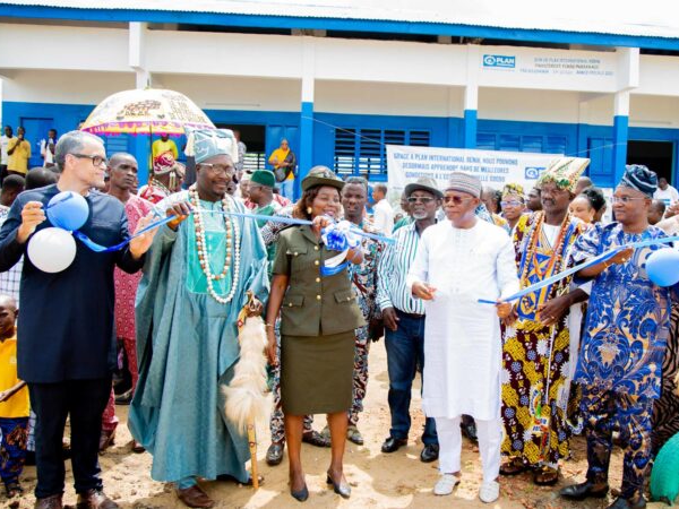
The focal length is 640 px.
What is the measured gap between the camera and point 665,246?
367cm

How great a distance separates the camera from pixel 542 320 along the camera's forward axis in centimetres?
392

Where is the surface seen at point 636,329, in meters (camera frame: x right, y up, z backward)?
(1.69, -0.43, -3.58)

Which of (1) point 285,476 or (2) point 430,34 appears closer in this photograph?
(1) point 285,476

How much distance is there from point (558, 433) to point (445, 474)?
32.3 inches

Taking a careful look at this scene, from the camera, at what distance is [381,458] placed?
15.6 feet

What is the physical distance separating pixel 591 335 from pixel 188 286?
2.40 m

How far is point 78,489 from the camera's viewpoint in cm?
369

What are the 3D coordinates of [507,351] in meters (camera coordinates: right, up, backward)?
(1.13, -0.65, -4.29)

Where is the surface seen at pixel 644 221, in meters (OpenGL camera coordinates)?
(1.78, 0.19, -3.68)

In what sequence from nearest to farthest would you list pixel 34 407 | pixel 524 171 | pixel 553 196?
pixel 34 407, pixel 553 196, pixel 524 171

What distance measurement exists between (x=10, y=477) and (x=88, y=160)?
2.04m

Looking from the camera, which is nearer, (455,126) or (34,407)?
(34,407)

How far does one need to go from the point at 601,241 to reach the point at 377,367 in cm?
413

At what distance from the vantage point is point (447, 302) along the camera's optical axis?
12.7ft

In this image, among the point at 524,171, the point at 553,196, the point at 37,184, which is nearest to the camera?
the point at 553,196

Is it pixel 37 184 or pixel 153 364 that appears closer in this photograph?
pixel 153 364

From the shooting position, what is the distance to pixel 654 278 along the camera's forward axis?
332 cm

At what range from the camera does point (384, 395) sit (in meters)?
6.37

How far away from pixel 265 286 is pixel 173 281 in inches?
22.0

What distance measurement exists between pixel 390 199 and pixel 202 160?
751 centimetres

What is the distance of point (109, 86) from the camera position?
610 inches

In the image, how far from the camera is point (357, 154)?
15.7m
